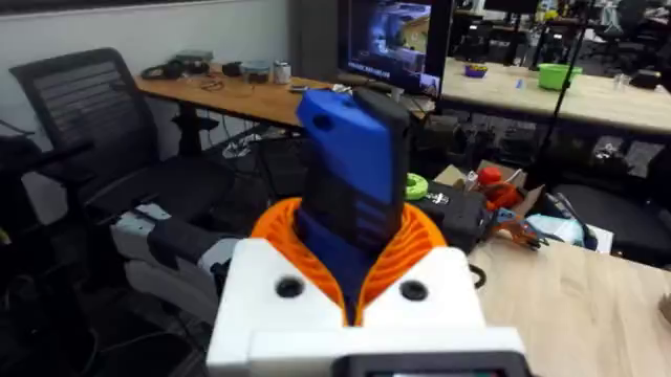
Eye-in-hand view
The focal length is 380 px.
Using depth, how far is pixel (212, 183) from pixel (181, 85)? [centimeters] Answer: My estimate is 53.5 cm.
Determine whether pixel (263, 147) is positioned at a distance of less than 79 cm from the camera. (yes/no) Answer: No.
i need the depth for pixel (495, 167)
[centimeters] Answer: 126.3 cm or so.
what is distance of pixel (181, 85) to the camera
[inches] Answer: The depth is 69.5 in.
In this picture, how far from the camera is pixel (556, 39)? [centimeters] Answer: Somewhere near 264.6 cm.
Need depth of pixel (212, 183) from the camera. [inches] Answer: 61.8 in or so.
